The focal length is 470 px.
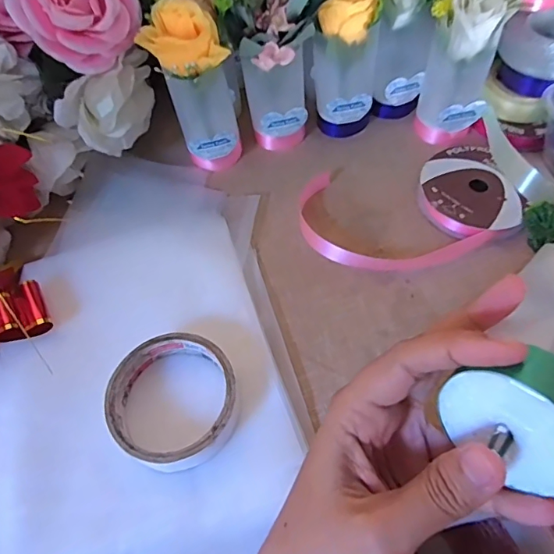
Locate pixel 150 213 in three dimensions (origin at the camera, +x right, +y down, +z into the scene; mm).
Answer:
(-117, -60, 429)

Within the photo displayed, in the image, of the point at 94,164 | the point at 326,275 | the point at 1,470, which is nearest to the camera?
the point at 1,470

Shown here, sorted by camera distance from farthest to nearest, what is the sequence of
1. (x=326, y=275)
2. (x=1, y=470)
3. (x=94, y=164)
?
(x=94, y=164) > (x=326, y=275) > (x=1, y=470)

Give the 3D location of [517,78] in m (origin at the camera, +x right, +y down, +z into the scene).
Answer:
(0.222, -0.184, 0.434)

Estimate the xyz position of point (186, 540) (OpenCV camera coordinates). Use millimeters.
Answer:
(-55, 156, 290)

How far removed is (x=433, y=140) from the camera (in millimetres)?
468

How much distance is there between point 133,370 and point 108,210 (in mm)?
167

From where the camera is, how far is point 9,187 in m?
0.382

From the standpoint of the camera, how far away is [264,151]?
475 mm

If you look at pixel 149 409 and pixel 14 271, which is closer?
pixel 149 409

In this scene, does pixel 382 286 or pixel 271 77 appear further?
pixel 271 77

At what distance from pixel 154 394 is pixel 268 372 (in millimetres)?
83

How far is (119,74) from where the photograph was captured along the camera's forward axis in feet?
1.248

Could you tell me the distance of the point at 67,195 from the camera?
0.437m

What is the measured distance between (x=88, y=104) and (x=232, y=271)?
0.644 ft

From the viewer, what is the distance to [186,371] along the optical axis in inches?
13.76

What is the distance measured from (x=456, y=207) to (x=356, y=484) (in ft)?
0.886

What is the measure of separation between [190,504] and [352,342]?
0.155 m

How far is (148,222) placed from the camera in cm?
42.3

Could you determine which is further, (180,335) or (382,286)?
(382,286)

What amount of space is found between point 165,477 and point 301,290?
0.167 meters

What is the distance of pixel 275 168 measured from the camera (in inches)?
17.94

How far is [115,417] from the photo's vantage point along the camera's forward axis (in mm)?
313
